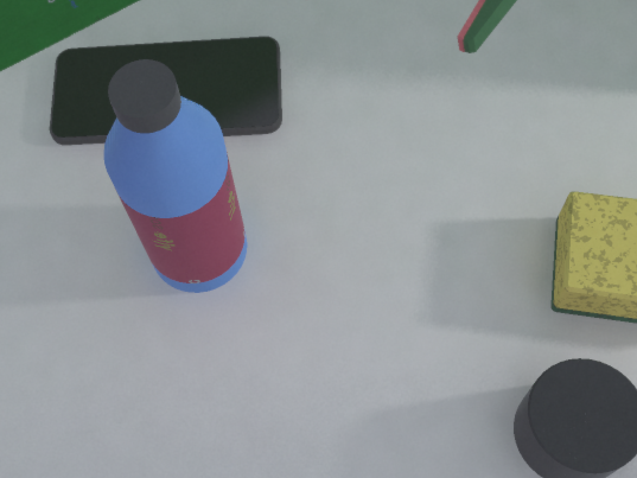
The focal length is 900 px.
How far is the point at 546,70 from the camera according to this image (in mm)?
588

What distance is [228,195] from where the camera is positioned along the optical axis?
1.510ft

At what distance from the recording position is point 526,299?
52.3 cm

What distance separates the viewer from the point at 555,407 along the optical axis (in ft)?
1.49

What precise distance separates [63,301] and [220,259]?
0.10 m

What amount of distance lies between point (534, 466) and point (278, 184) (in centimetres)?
22.2

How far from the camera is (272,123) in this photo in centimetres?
56.7

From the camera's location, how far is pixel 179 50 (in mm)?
592

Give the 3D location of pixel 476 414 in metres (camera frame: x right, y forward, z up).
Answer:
(0.086, 0.496, -0.096)

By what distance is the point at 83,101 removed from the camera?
57.8cm

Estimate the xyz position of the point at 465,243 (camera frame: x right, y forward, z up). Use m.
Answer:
(0.087, 0.538, -0.003)

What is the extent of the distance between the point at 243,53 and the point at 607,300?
0.27 m

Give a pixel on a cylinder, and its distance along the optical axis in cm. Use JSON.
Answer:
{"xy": [580, 422], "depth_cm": 45.0}

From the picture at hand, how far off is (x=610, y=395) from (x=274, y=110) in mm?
262

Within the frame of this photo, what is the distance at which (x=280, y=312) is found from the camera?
1.715ft

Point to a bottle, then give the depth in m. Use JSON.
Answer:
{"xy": [173, 179], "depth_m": 0.415}

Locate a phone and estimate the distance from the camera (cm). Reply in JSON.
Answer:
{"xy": [199, 71], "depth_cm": 58.5}
